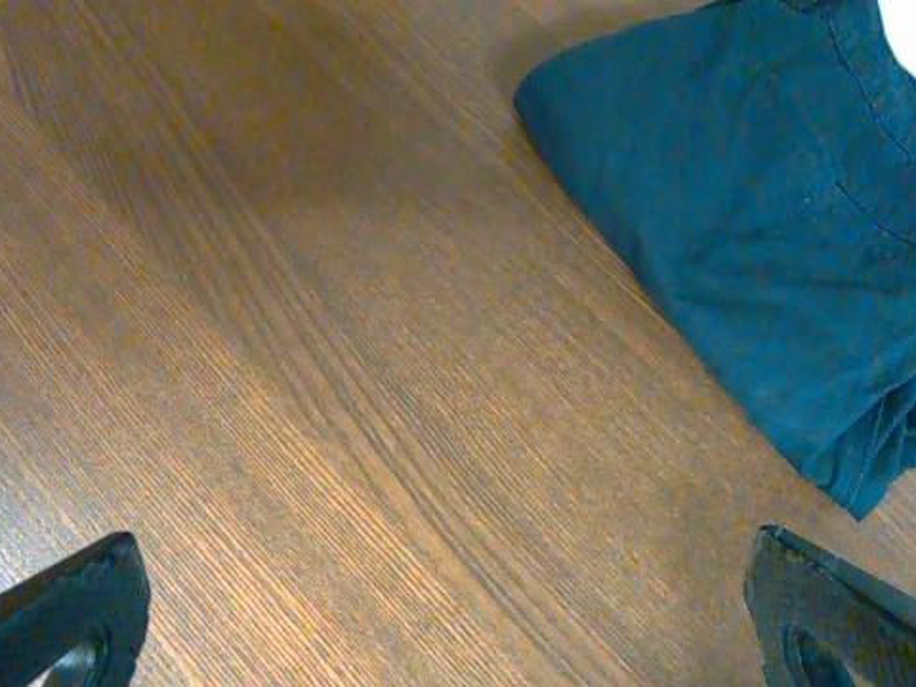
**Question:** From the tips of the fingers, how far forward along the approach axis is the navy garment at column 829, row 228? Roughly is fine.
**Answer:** Estimated 25 centimetres.

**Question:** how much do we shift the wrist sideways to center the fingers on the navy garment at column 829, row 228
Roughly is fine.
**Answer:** From here, 20 centimetres right.

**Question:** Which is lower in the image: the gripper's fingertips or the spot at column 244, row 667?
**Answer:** The spot at column 244, row 667 is lower in the image.

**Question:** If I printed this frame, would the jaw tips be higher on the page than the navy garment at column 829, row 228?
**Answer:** No.

